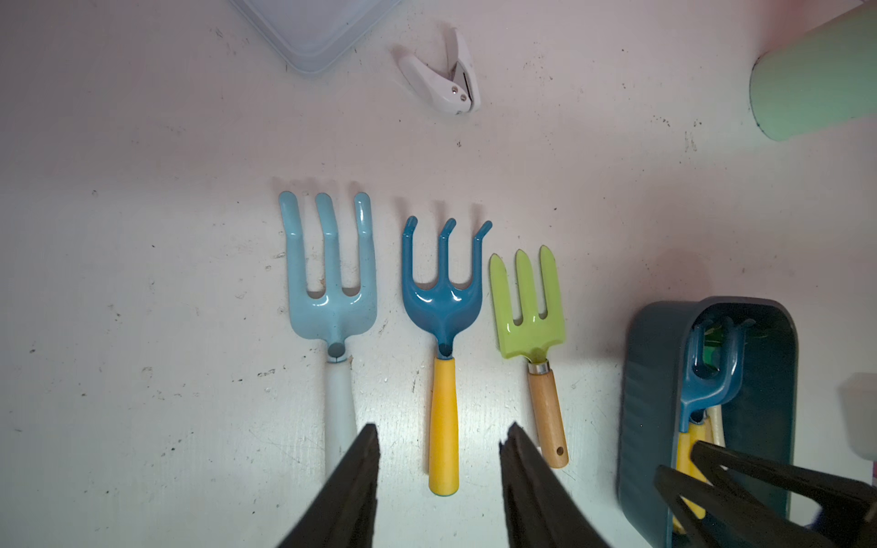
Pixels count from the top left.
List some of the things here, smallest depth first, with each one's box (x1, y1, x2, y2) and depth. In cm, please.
translucent plastic container: [231, 0, 399, 73]; 20.8 cm
blue garden fork: [279, 192, 377, 477]; 23.2 cm
white hole punch: [398, 28, 481, 114]; 24.4 cm
blue garden fork: [402, 216, 492, 496]; 25.9 cm
green garden fork: [489, 246, 569, 468]; 29.0 cm
dark teal plastic bin: [618, 297, 798, 548]; 32.3 cm

